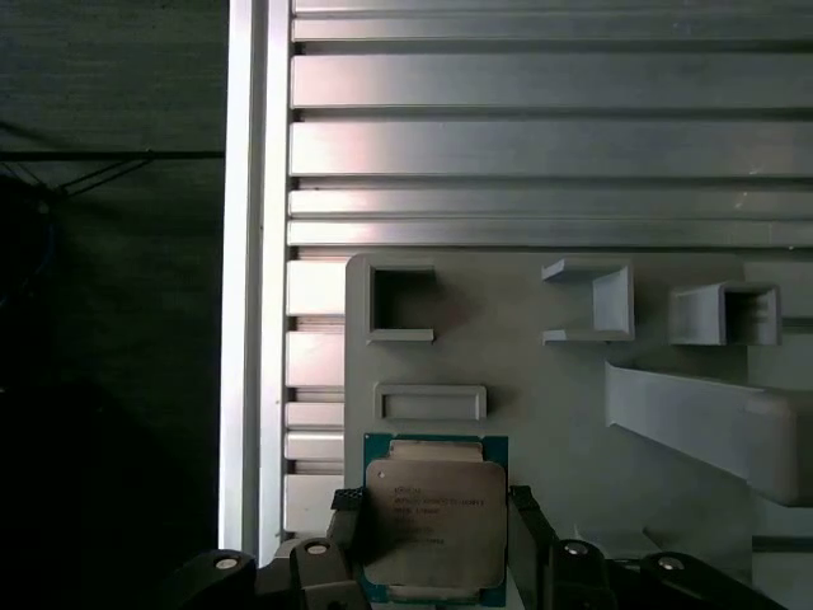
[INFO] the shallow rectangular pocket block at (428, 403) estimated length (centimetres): 5.8
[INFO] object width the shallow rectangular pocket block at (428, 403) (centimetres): 1.9
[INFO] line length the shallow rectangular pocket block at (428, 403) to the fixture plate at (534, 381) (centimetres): 5.9
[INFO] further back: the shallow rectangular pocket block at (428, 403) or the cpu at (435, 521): shallow rectangular pocket block
